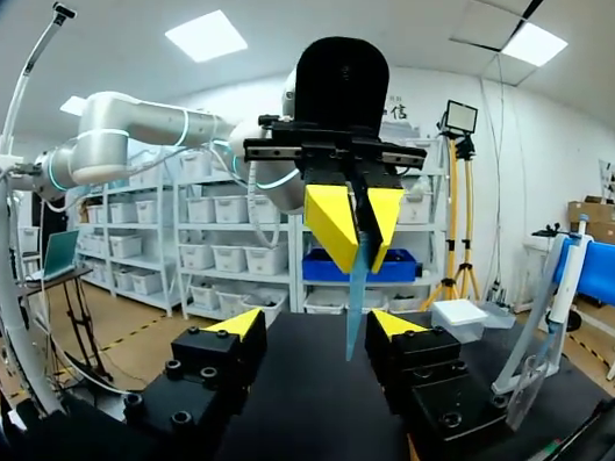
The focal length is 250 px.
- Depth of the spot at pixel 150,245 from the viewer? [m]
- Estimated at 2.762 m.
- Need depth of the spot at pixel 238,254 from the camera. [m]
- Roughly 2.008 m from the viewpoint.
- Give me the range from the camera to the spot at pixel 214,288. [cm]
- Looks like 216.3 cm.
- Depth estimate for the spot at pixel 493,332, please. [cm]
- Somewhere near 44.2 cm.
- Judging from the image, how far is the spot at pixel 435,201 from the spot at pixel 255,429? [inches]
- Around 84.9 in, point to point.
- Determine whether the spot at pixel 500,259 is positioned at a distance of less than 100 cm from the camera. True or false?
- false
